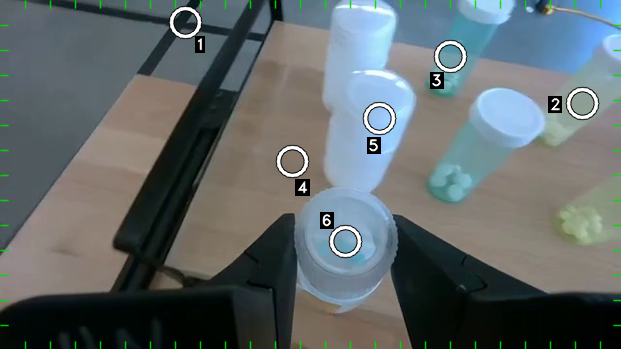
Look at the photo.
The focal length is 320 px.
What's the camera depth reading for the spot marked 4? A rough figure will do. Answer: I'd estimate 180 millimetres.
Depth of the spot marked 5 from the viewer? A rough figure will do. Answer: I'd say 120 millimetres.
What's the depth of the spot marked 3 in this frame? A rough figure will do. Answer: 183 millimetres, roughly.
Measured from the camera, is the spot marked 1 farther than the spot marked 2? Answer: yes
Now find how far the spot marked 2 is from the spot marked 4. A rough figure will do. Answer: My estimate is 161 millimetres.
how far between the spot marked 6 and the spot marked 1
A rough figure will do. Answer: Somewhere around 2044 millimetres.
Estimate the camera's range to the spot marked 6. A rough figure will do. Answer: Somewhere near 96 millimetres.
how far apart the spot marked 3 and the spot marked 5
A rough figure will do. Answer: My estimate is 97 millimetres.
